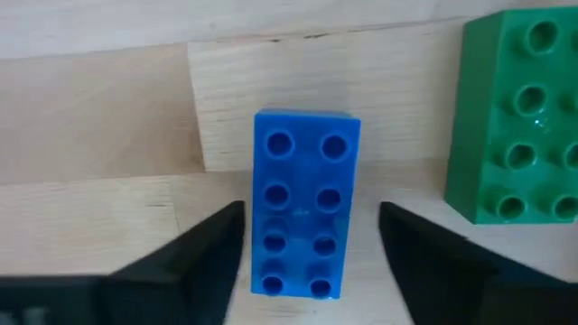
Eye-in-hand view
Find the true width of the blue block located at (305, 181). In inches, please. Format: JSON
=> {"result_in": 1.2}
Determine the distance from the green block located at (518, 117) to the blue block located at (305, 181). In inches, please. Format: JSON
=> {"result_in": 2.5}
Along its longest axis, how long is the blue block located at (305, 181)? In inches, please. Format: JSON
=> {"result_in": 2.4}
